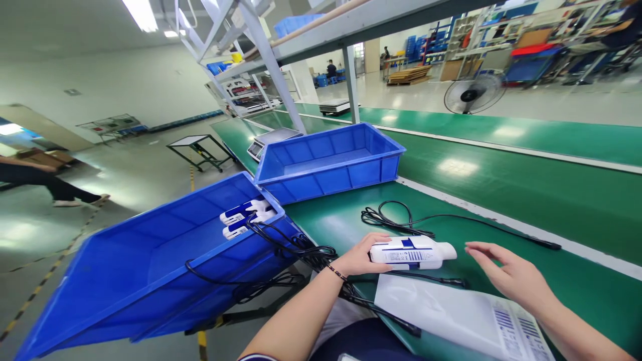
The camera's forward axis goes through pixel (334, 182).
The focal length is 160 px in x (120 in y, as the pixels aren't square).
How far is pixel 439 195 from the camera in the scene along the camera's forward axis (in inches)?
20.14

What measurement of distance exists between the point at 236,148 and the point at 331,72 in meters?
7.134

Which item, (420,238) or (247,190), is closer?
(420,238)

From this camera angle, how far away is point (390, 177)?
57.8 cm

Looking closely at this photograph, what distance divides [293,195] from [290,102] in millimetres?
640

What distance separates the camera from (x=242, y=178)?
2.045 ft

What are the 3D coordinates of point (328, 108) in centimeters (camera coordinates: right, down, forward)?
(-5.0, -87.0, 138.5)

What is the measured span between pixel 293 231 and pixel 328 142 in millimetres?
532

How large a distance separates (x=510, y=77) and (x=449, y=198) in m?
3.478

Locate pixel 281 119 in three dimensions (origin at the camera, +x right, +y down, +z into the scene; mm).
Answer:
(-749, -1198, 2236)

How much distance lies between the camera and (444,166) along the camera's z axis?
0.640 metres

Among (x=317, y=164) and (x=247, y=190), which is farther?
(x=317, y=164)

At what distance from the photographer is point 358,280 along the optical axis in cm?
35.8

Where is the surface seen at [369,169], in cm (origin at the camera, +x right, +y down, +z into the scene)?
(11.5, -5.7, 52.1)

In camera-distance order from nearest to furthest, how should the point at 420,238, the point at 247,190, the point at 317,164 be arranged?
the point at 420,238 → the point at 247,190 → the point at 317,164

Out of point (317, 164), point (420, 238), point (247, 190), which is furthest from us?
point (317, 164)

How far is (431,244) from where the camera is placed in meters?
0.331

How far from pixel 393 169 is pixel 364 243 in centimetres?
34.1

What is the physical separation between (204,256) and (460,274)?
1.788 ft

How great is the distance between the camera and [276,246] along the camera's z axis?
0.391 metres

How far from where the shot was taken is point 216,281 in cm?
40.7

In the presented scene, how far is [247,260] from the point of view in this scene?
1.458 feet
